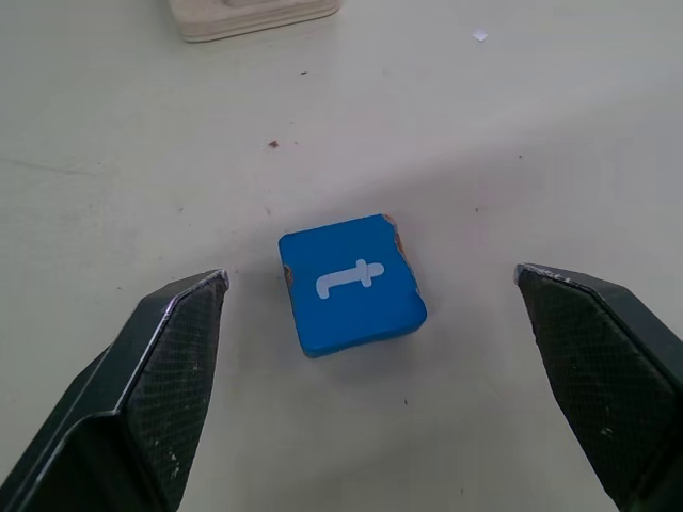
i need the depth for the spot at (151, 436)
Options: 0.062 m | 0.043 m
=> 0.062 m
Distance of the spot at (81, 262) from the lens?
Options: 0.119 m | 0.067 m
=> 0.119 m
Estimate the true distance between the spot at (118, 467) and the spot at (600, 352).
Options: 0.078 m | 0.036 m
=> 0.078 m
The spot at (118, 467) closer than the spot at (283, 42)?
Options: No | Yes
=> Yes
For this image, determine the depth of the spot at (370, 283).
Options: 0.152 m | 0.104 m
=> 0.104 m
Report the depth value at the spot at (600, 352).
Options: 0.154 m | 0.335 m | 0.071 m
=> 0.071 m
the camera and the spot at (45, 224) less than 0.08 m apart?
Options: Yes | No
=> No
Can you measure the spot at (45, 224) to the spot at (151, 436)?
Options: 0.092 m | 0.159 m
=> 0.092 m
